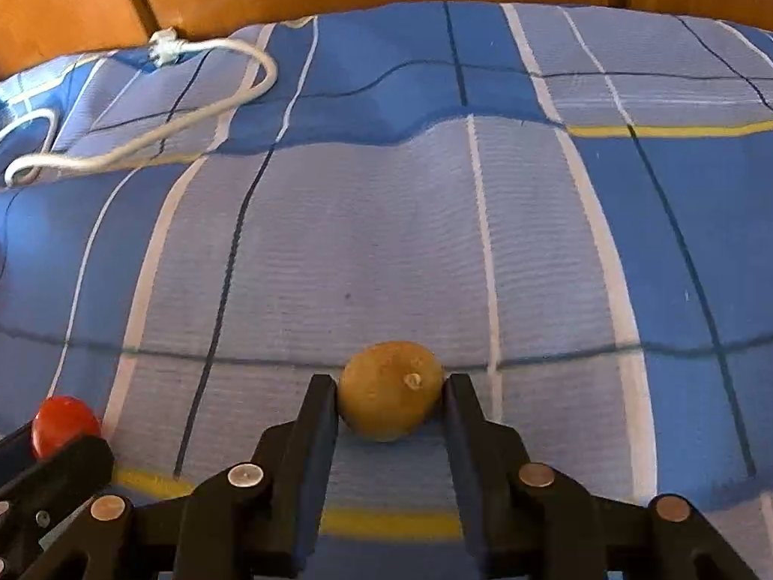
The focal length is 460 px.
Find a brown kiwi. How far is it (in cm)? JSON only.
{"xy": [390, 400], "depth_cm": 10.9}
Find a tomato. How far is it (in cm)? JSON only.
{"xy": [62, 419], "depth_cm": 11.6}
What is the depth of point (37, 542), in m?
0.078
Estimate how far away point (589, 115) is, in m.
0.188
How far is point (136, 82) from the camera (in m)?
0.305
